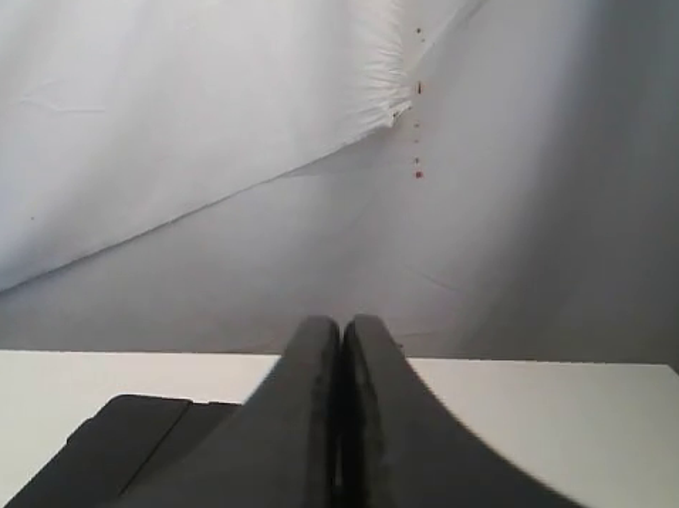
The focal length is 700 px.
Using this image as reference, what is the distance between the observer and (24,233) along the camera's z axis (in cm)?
98.3

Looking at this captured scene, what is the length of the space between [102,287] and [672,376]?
29.03 inches

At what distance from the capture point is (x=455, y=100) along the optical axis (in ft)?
3.148

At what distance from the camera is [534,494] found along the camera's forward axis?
67mm

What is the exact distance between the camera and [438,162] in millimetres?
981

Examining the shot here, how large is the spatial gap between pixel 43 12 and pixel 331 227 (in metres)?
0.480

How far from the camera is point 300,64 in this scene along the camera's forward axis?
3.056ft

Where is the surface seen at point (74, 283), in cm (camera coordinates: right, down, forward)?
(-38.0, 4.1, 100.9)

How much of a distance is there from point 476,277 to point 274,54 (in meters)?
0.427

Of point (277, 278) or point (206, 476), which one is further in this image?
point (277, 278)

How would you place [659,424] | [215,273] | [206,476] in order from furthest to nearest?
[215,273]
[659,424]
[206,476]

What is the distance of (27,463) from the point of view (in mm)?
542

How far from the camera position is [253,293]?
1.022 metres

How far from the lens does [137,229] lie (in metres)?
0.990

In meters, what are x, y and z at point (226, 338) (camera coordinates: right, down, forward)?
(-0.166, 0.124, 1.039)

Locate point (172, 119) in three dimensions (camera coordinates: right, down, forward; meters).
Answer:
(-0.229, -0.184, 0.948)

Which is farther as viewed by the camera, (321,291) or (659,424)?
(321,291)

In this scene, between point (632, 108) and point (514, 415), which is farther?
point (632, 108)

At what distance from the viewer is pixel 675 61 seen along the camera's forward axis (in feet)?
3.113

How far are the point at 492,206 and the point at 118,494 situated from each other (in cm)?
70.6

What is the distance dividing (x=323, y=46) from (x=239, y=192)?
0.233m

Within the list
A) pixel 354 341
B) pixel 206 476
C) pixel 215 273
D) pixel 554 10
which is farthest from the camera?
pixel 215 273

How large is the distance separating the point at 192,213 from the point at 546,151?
50.5cm
